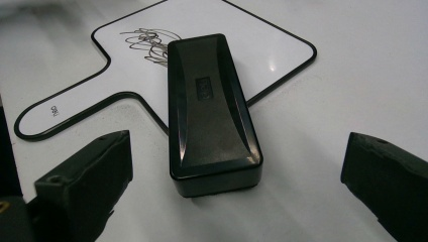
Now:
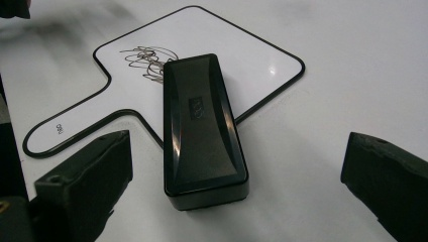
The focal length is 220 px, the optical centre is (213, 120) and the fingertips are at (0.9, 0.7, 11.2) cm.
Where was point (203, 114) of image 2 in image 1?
[211, 94]
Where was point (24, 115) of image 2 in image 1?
[16, 96]
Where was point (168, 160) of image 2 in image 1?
[173, 142]
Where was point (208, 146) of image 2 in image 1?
[218, 128]
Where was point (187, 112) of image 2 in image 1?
[194, 92]
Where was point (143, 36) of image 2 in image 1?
[145, 18]
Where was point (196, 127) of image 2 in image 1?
[204, 108]
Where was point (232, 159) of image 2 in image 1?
[245, 142]
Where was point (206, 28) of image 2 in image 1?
[212, 11]
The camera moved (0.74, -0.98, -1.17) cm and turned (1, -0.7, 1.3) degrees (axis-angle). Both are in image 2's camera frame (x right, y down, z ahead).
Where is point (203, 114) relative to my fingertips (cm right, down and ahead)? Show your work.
Same point in image 1: (211, 94)
Lens distortion: small
Corrected for the turn = (211, 94) rotated by (-1, 0.7, -1.3) degrees = (213, 98)
Disparity in y = 98 − 114 = -16 px
Pixels from centre = 98 − 120 = -22 px
Depth = (focal length × move down − pixels from centre × move ahead) ÷ disparity = (220 × (-0.98) − (-22) × (-1.17)) ÷ (-16) = (-215.6 − 25.74) ÷ (-16) = -241.34 ÷ (-16) = 15.1 cm
Right of the camera = (x − centre x) × depth ÷ focal length = (203 − 213) × 15.1 ÷ 220 = -0.7 cm
Down from the camera = (y − centre y) × depth ÷ focal length = (114 − 120) × 15.1 ÷ 220 = -0.4 cm
Offset = (right, down, depth) − fingertips = (-0.7, -0.4, 15.1) − (0.9, 0.7, 11.2) = (-1.6, -1.1, 3.9) cm
Is that point where the fingertips would close? no
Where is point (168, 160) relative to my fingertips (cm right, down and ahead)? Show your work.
Same point in image 1: (173, 142)
Lens distortion: small
Corrected for the turn = (173, 142) rotated by (-1, 0.7, -1.3) degrees = (176, 147)
Disparity in y = 147 − 160 = -13 px
Pixels from centre = 147 − 120 = 27 px
Depth = (focal length × move down − pixels from centre × move ahead) ÷ disparity = (220 × (-0.98) − 27 × (-1.17)) ÷ (-13) = (-215.6 − (-31.59)) ÷ (-13) = -184.01 ÷ (-13) = 14.2 cm
Right of the camera = (x − centre x) × depth ÷ focal length = (168 − 213) × 14.2 ÷ 220 = -2.9 cm
Down from the camera = (y − centre y) × depth ÷ focal length = (160 − 120) × 14.2 ÷ 220 = 2.6 cm
Offset = (right, down, depth) − fingertips = (-2.9, 2.6, 14.2) − (0.9, 0.7, 11.2) = (-3.8, 1.9, 3.0) cm
Is that point where the fingertips would close? no
